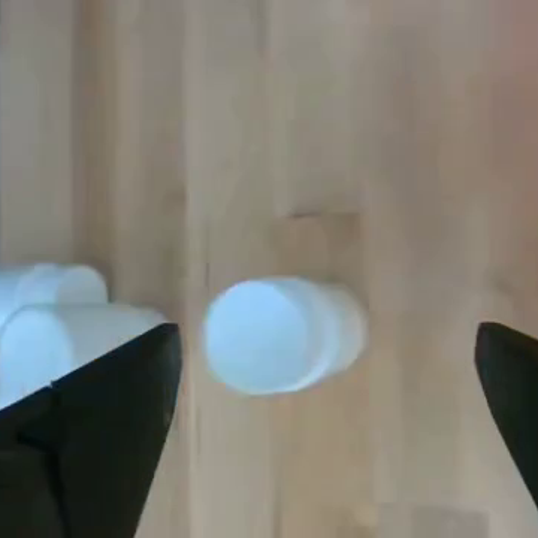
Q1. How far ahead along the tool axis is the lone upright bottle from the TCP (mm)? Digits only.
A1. 35

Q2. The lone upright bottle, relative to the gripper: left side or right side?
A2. left

